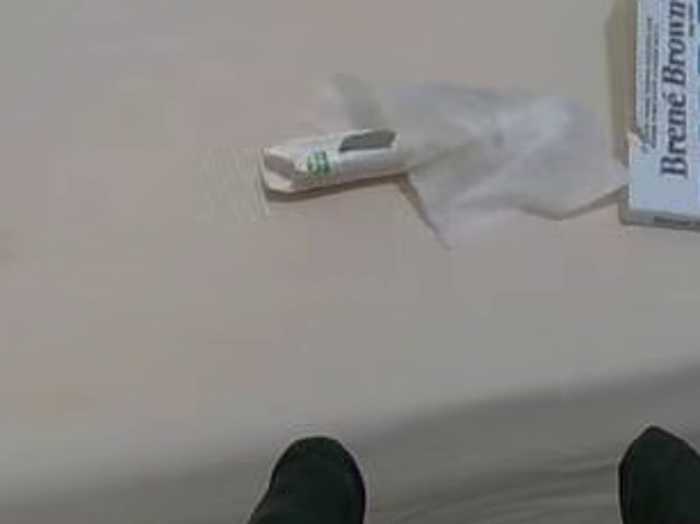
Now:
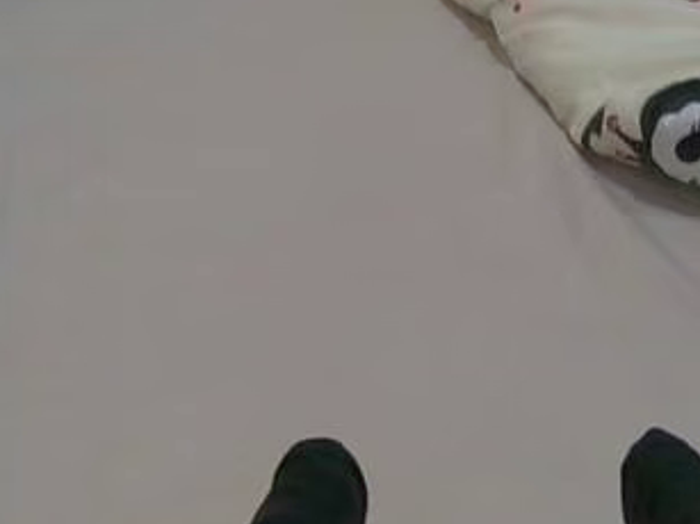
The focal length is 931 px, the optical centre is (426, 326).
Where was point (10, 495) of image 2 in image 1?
out of view
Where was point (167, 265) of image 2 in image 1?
out of view
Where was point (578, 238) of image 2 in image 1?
out of view
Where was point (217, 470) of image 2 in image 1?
out of view
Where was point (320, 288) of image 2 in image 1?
out of view
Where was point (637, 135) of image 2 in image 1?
out of view
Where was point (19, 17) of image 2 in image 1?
out of view
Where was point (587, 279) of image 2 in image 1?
out of view
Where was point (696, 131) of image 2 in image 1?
out of view
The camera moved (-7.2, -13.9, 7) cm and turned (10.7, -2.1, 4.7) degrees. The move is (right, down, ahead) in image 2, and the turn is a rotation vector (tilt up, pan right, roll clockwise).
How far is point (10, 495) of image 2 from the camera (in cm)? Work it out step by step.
In image 1: out of view, so can't triangulate
Estimated depth ≈ 44.1 cm
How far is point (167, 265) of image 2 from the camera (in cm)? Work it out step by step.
In image 1: out of view, so can't triangulate
Estimated depth ≈ 55.3 cm
